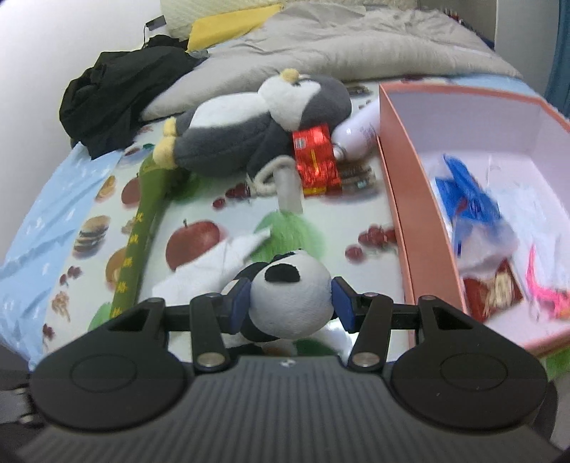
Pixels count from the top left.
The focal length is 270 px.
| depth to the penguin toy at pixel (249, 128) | 359 millimetres |
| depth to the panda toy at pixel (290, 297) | 127 millimetres |
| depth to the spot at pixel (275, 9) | 1313 millimetres |
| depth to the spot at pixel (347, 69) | 548 millimetres |
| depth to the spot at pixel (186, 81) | 655 millimetres |
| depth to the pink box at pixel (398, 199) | 273 millimetres |
